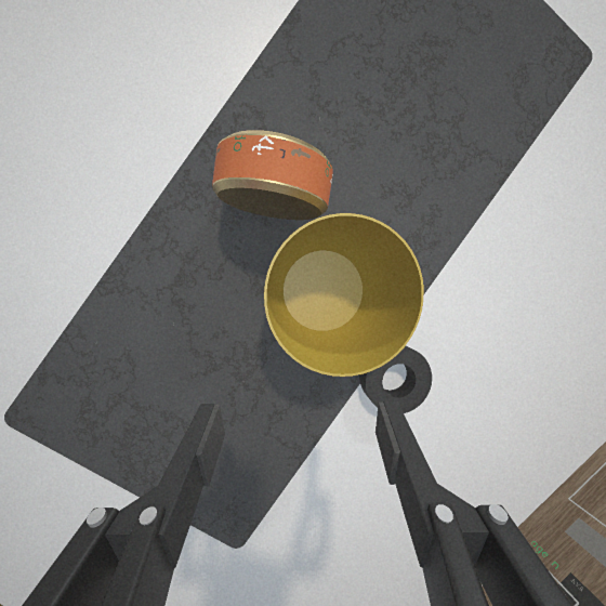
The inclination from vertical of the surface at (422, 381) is 90°.
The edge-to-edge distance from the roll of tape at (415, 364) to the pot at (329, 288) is 2.9 centimeters.
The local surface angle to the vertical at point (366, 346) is 7°.
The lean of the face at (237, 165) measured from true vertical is 59°.
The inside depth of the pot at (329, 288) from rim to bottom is 8.2 centimeters.
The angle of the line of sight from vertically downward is 8°.
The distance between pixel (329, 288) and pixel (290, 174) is 11.6 centimeters.
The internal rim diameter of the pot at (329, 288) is 10.2 centimeters.
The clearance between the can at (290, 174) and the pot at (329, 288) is 1.0 centimeters.
